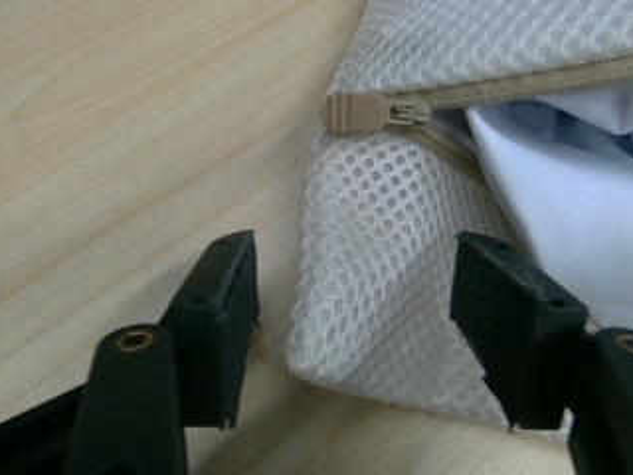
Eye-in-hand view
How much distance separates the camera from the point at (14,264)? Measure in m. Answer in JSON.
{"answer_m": 0.115}
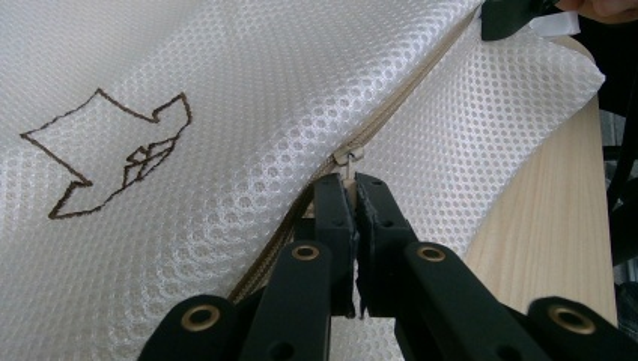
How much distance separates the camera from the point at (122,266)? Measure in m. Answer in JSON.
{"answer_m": 0.089}
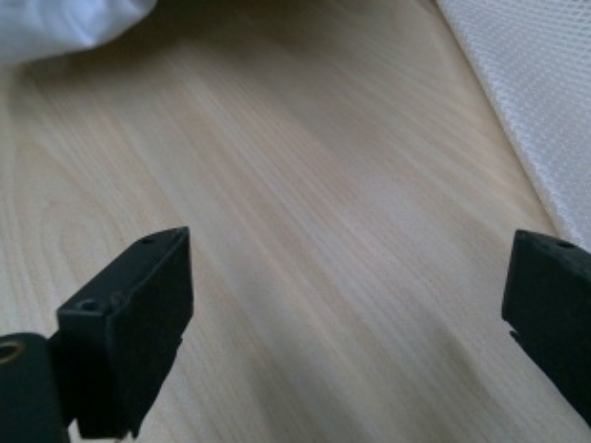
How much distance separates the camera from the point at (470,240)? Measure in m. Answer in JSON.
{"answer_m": 0.134}
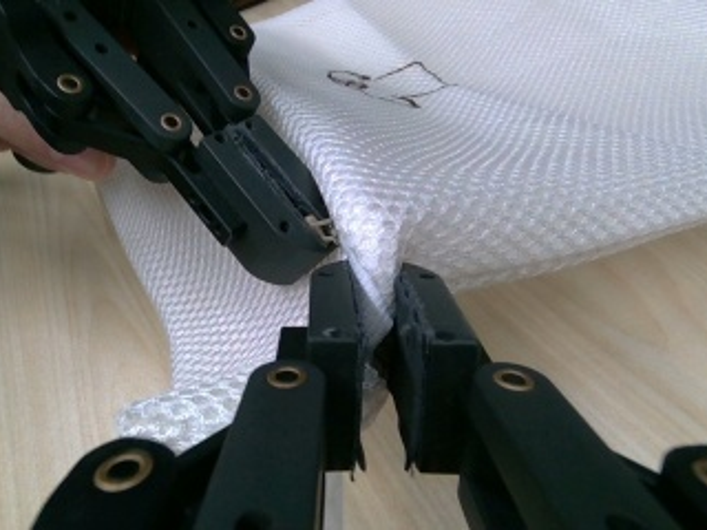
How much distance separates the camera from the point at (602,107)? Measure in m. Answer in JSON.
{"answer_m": 0.222}
